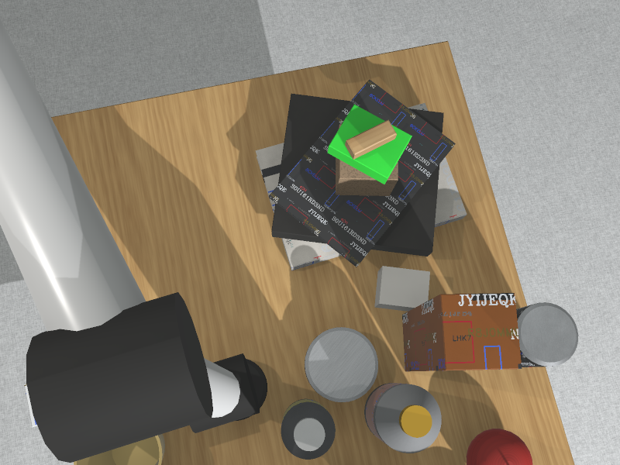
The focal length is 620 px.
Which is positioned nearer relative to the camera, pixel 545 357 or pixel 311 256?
pixel 545 357

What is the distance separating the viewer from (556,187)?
1470 mm

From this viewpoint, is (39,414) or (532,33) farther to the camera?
(532,33)

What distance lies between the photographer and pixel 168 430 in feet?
0.825

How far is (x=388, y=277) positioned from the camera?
734 millimetres

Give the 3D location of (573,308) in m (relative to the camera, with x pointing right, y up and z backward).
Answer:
(0.593, -0.170, -1.408)

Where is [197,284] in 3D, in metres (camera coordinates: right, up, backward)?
(-0.139, -0.064, -0.768)

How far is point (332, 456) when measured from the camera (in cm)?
72.8

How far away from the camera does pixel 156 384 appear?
23.3cm

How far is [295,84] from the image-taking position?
2.724 ft

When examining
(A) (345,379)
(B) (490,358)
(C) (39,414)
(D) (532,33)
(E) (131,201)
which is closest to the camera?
(C) (39,414)

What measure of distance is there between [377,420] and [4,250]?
1.081 meters

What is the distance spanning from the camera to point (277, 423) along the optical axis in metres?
0.734

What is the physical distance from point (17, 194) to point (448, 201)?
589 mm

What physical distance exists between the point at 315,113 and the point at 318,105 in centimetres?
1.1

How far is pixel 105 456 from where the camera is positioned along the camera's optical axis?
0.702 metres

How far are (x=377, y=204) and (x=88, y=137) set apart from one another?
38.3 cm
